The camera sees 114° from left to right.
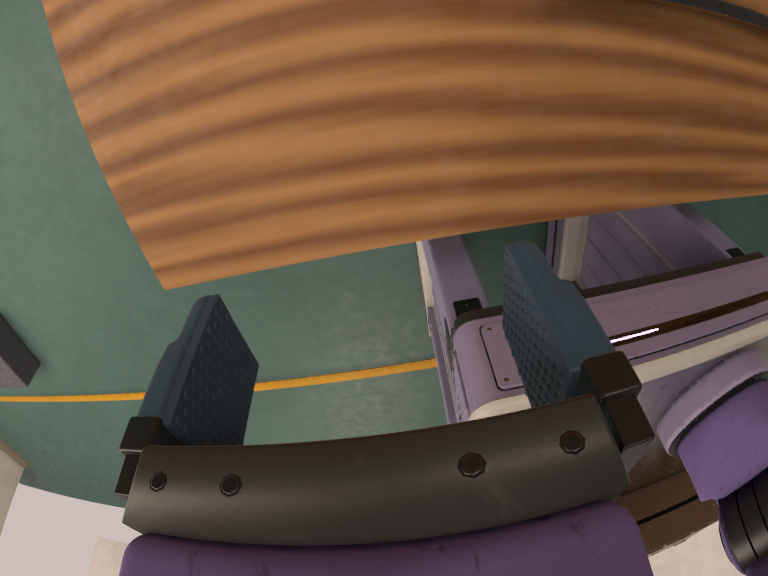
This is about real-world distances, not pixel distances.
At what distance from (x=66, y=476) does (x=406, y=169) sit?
497.4 centimetres

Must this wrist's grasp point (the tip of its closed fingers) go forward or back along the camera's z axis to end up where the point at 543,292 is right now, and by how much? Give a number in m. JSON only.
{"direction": "back", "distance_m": 0.035}

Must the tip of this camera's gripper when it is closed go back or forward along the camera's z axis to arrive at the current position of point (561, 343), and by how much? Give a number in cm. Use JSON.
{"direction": "back", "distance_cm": 4.9}

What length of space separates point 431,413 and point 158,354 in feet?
4.799

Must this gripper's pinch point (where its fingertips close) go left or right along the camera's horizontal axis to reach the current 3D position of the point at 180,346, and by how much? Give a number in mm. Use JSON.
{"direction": "left", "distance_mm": 55}

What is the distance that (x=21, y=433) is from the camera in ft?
7.735

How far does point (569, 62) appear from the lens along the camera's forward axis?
310 mm

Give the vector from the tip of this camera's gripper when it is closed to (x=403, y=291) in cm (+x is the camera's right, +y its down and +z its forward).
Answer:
(8.0, 0.5, 133.9)

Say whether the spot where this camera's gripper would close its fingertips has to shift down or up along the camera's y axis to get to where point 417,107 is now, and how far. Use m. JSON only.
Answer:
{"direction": "up", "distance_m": 0.182}

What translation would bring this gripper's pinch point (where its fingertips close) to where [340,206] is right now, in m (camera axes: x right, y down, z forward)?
(-0.041, -0.096, 0.275)

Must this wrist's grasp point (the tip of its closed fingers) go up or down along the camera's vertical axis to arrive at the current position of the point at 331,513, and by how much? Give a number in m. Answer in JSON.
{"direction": "down", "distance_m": 0.028}

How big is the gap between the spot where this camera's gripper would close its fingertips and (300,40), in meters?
0.293

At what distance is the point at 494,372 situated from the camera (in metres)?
0.371

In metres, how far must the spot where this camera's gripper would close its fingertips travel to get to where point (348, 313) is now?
1.405

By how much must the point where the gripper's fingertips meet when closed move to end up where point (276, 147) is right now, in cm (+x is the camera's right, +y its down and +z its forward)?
(-10.2, -14.9, 22.8)

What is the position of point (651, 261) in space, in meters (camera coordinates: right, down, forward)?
(0.626, -0.062, 0.748)

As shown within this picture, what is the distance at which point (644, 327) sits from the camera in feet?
1.200

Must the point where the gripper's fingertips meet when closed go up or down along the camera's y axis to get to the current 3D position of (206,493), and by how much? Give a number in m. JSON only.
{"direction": "down", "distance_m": 0.030}

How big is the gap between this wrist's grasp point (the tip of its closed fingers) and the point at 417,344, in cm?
155.6

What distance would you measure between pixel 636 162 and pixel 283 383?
1724 millimetres
